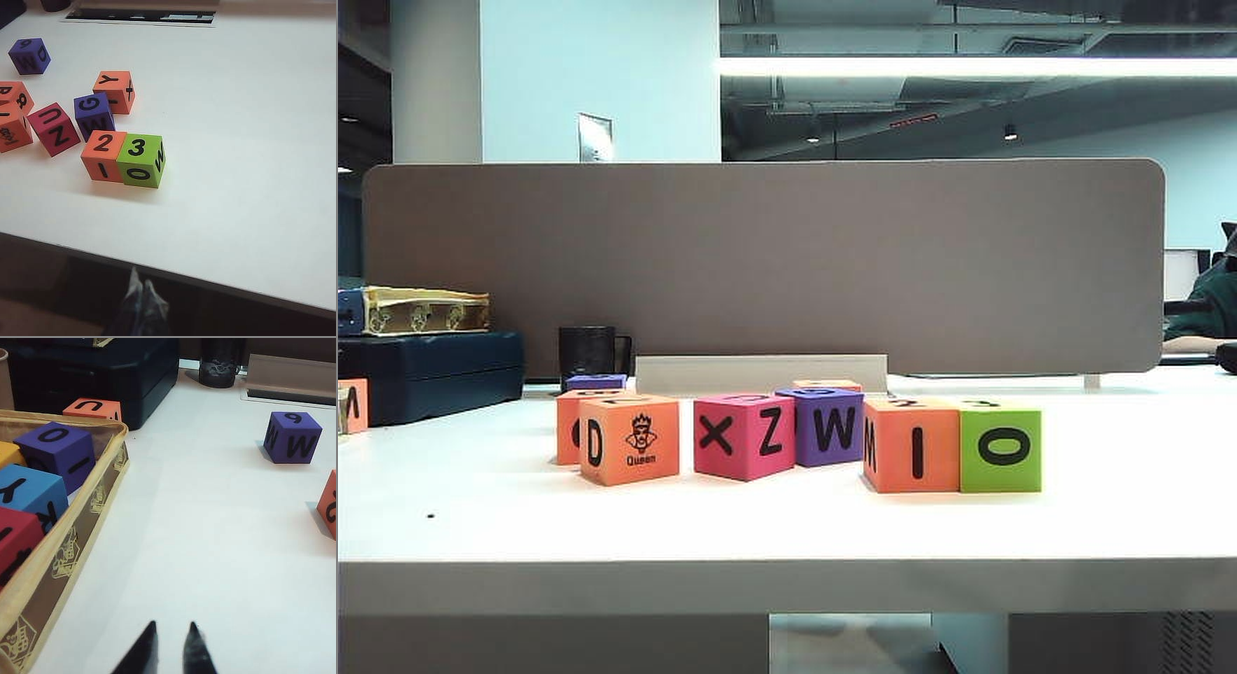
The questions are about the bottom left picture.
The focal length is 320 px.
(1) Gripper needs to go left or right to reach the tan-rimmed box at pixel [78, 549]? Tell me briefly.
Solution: To line up with the tan-rimmed box at pixel [78, 549], the gripper must shift left.
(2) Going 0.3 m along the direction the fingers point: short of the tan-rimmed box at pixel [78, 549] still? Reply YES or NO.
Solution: NO
